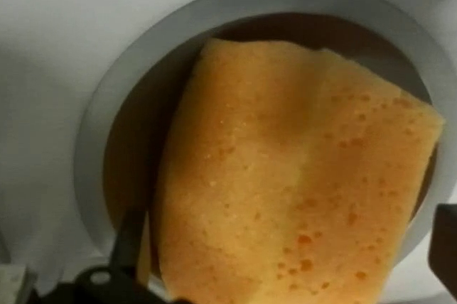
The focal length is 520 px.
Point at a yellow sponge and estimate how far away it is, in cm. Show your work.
Position in the image: (293, 186)
Endpoints: (164, 144), (402, 241)
Apparent span = √((402 − 164)² + (241 − 144)²) = 257 px
Actual span ≈ 9.7 cm
Distance = focal length × actual span ÷ apparent span = 520 × 9.7 ÷ 257 = 19.6 cm
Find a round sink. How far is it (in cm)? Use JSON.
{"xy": [445, 79], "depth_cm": 20.3}
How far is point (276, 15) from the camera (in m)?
0.187
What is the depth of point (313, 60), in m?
0.180
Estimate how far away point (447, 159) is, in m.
0.221
